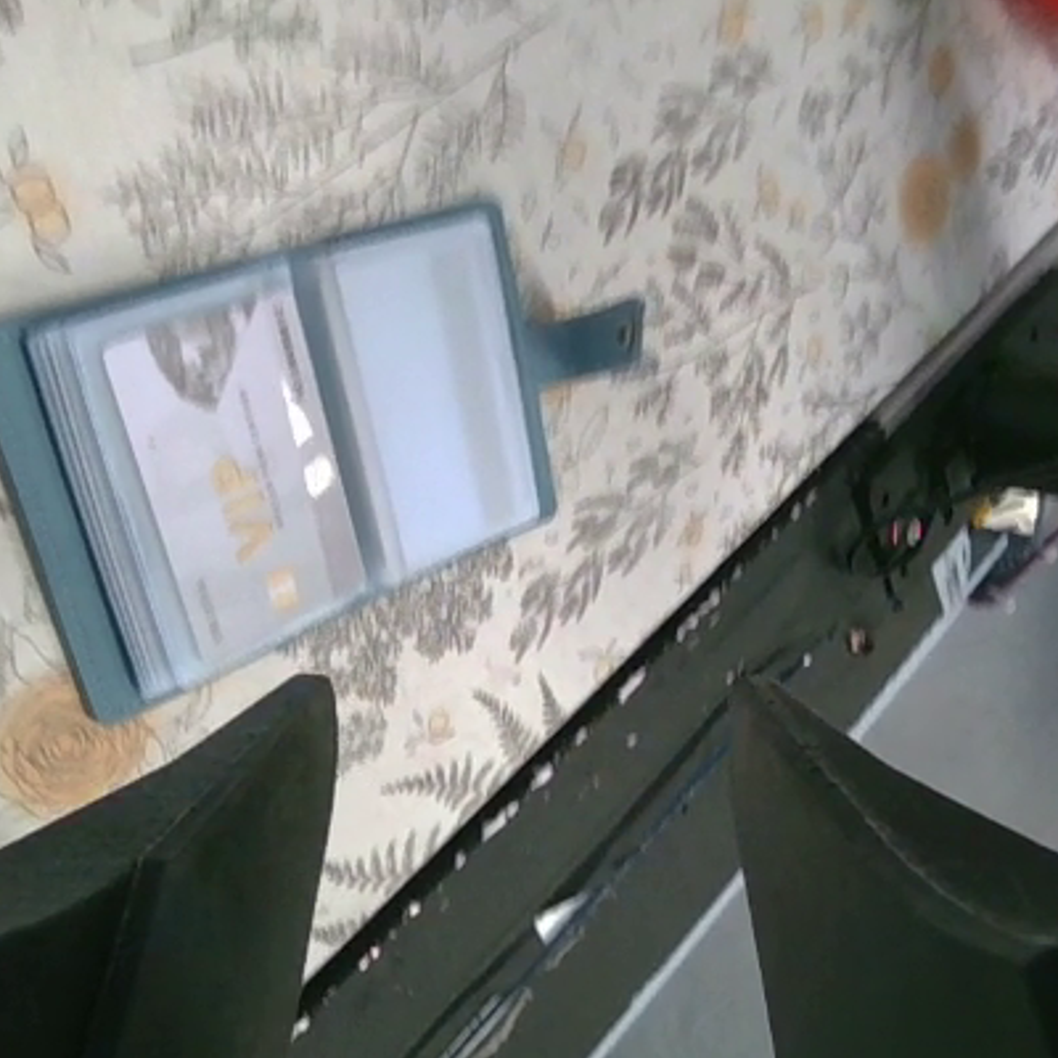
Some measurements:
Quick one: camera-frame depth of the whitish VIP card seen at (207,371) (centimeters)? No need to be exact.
28 centimeters
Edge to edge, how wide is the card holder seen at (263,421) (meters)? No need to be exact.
0.10 meters
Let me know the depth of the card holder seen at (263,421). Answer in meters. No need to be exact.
0.30 meters
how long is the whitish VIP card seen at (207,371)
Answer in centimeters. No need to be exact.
9 centimeters
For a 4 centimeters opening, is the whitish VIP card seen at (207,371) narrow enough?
No
